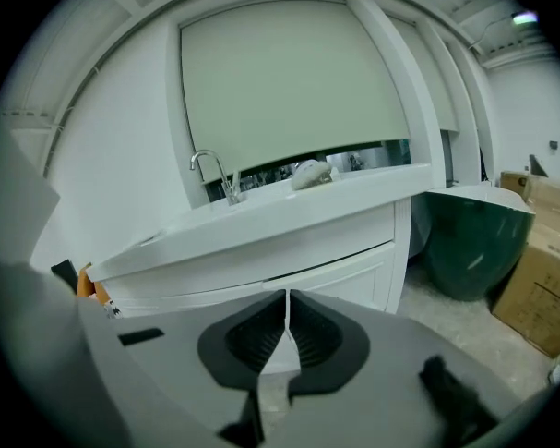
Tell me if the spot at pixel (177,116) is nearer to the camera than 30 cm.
Nope.

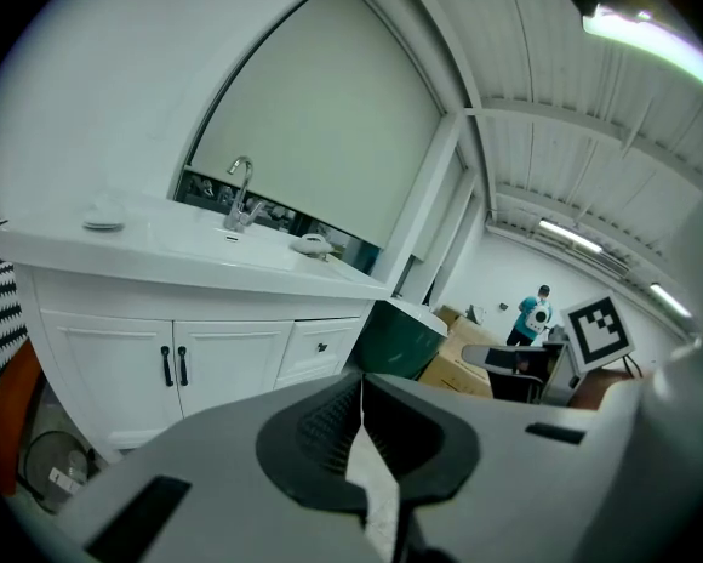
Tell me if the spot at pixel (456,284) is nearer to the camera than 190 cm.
Nope.

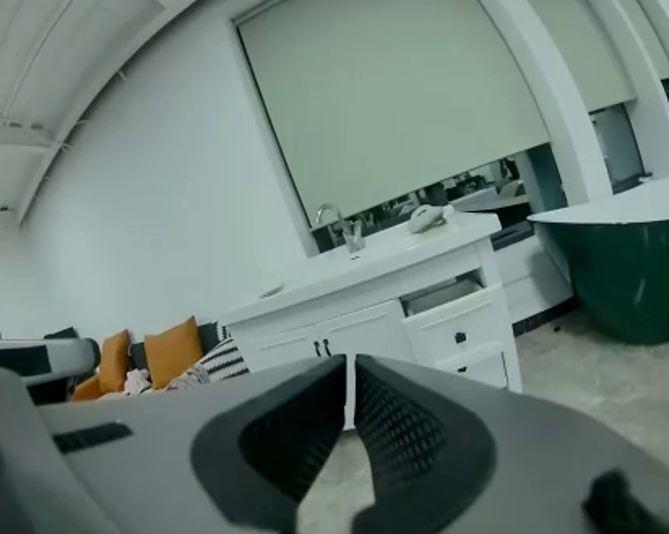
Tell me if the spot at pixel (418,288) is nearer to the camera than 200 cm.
Yep.

